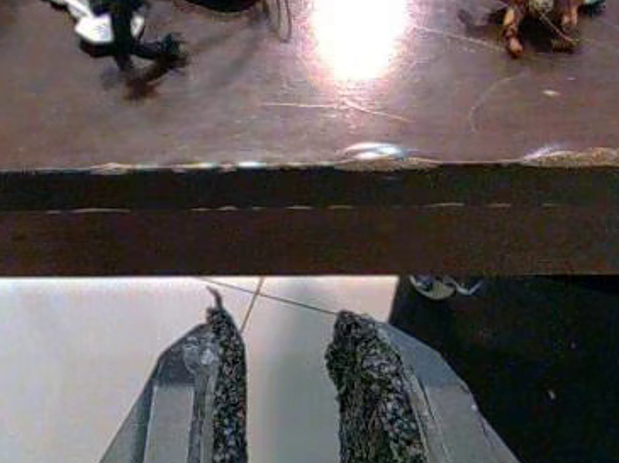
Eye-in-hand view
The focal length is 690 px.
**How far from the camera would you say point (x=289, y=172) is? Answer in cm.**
19.5 centimetres.

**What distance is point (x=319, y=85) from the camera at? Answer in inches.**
8.5 inches.

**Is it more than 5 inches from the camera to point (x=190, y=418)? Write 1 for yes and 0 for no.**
0

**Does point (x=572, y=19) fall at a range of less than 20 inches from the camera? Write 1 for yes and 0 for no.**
1

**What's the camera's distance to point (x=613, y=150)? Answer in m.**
0.198 metres.

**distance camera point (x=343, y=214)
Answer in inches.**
8.2 inches.

